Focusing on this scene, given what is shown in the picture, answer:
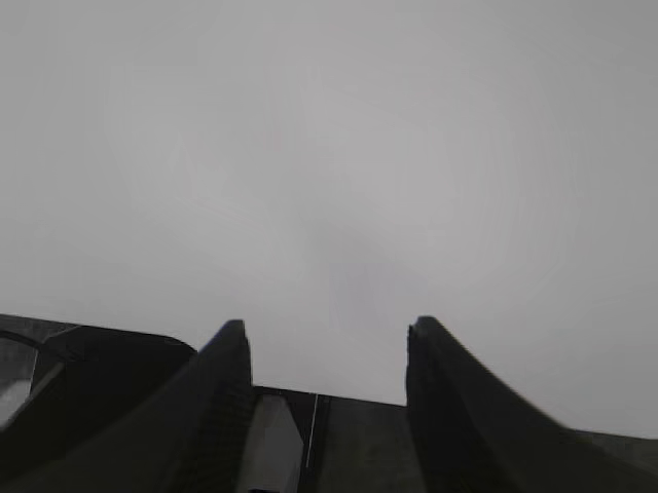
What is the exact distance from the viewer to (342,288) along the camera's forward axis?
1.122ft

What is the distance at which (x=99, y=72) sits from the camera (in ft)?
1.173

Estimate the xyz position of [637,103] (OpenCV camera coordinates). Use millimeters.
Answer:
(205, -83, 340)

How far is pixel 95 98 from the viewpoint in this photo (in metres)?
0.357

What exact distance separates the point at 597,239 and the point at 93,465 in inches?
13.42

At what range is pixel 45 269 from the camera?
0.350m

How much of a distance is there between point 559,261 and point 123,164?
30.4 cm

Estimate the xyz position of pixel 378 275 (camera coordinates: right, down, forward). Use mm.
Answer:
(32, 33, 341)

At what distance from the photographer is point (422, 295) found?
339 mm

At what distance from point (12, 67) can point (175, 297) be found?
0.658 feet

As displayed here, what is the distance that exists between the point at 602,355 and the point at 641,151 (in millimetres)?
137

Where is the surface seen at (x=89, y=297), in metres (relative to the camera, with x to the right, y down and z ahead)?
(-0.165, 0.048, 0.348)

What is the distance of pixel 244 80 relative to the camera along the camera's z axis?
0.354 metres

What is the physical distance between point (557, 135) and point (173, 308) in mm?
286

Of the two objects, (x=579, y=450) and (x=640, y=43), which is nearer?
(x=579, y=450)

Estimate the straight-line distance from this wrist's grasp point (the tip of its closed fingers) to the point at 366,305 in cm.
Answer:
22.2

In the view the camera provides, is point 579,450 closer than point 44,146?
Yes

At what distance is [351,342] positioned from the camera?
0.339 m

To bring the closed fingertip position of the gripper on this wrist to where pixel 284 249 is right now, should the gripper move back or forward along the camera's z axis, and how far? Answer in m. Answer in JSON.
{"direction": "forward", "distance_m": 0.224}

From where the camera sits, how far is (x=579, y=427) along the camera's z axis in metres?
0.328

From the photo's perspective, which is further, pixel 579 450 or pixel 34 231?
pixel 34 231

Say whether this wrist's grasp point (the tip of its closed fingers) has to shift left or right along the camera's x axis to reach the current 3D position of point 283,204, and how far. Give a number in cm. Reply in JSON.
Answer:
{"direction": "left", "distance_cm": 3.2}

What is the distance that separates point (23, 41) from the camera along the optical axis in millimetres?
360

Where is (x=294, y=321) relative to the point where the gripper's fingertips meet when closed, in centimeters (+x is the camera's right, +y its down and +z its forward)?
(-2.4, 3.9, 22.1)

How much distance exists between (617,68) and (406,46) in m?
0.142
